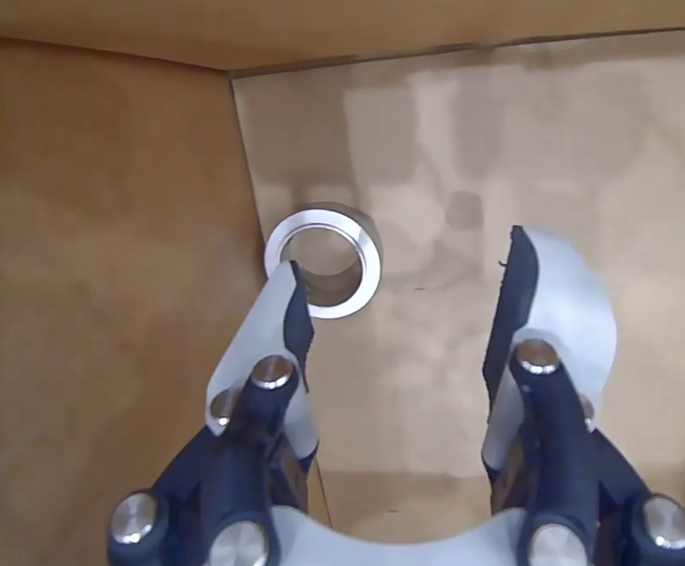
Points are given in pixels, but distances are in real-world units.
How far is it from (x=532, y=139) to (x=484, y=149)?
0.02 m

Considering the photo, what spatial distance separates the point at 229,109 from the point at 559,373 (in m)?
0.15

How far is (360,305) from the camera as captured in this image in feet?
0.62

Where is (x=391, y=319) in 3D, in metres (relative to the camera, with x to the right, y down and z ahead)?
(0.022, 0.017, 0.198)

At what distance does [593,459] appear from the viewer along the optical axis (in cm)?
6.5

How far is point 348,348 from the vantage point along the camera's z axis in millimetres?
209

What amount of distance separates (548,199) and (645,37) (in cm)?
6.9

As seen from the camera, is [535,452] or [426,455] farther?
[426,455]

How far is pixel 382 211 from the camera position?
0.18m

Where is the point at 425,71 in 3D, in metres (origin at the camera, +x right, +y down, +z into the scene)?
(0.029, -0.080, 0.151)

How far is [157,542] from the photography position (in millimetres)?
71

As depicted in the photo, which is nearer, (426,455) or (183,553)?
(183,553)

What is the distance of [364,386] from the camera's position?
0.712ft

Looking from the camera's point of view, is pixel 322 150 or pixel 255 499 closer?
pixel 255 499

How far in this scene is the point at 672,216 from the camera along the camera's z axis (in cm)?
15.2

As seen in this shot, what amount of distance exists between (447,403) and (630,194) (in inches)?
5.22

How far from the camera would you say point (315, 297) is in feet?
0.64
